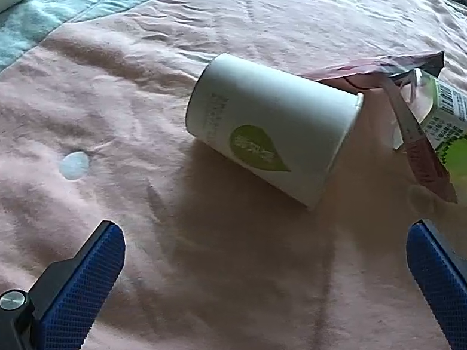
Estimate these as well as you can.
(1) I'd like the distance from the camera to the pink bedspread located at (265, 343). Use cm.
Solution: 15.7
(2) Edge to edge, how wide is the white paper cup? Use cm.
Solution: 5.5
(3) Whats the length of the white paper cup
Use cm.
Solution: 8.2
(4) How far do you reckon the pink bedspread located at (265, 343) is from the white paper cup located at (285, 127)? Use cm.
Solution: 10.8
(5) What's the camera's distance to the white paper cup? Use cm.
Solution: 17.8
